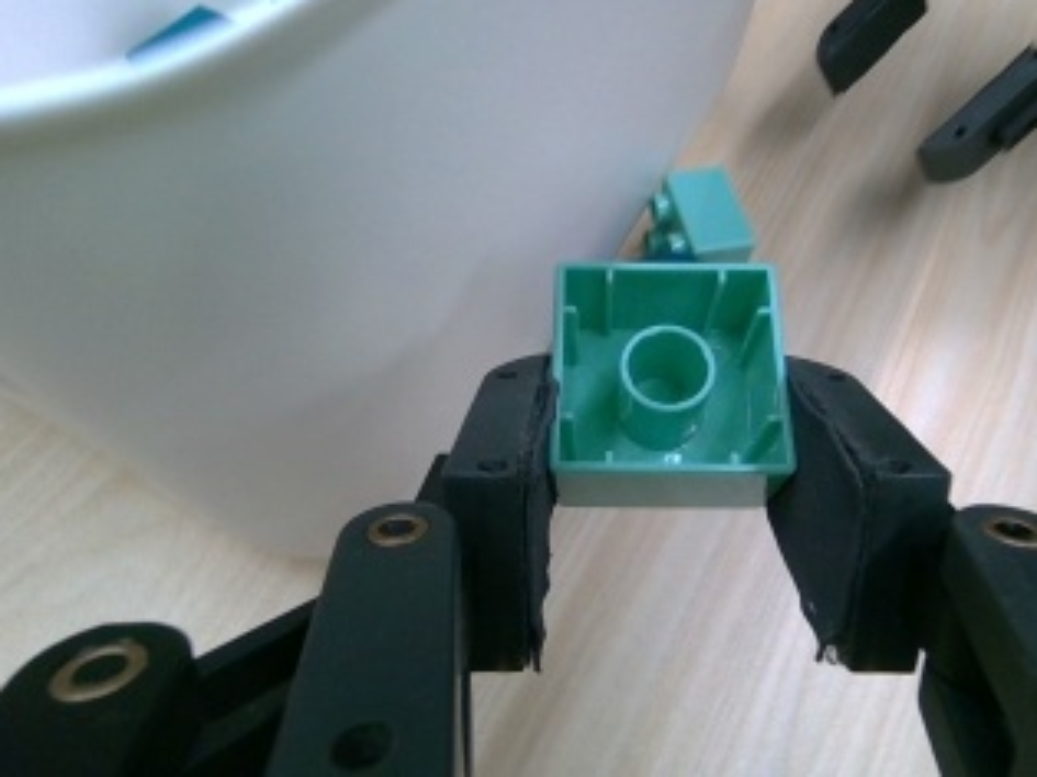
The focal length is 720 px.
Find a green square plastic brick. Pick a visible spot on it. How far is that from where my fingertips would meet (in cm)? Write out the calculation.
Where the fingertips would meet: pixel (666, 429), depth ~ 11.4 cm
Green square plastic brick: pixel (669, 429), depth ~ 9.6 cm
Ahead = object depth - fingertip depth = 9.6 - 11.4 = -1.8 cm
Right of the fingertips ~ -0.1 cm
Down from the fingertips ~ -0.1 cm
Straight-line distance = sqrt(ahead**2 + right**2 + down**2) = sqrt((-1.8)**2 + (-0.1)**2 + (-0.1)**2) = 1.8 cm
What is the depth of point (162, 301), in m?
0.076
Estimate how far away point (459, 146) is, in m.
0.100
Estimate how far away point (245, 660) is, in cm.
6.3
